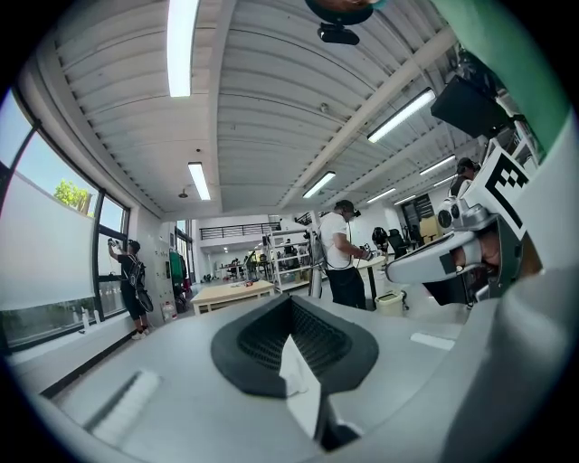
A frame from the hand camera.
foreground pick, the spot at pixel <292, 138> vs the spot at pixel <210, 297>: the spot at pixel <210, 297>
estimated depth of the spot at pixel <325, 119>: 1.62 m
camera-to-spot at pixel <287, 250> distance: 3.95 m
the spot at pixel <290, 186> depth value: 3.25 m
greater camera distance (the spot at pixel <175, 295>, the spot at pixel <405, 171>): the spot at pixel <405, 171>
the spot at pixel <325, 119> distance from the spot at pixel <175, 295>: 4.78 m
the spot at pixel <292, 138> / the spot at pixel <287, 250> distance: 2.92 m
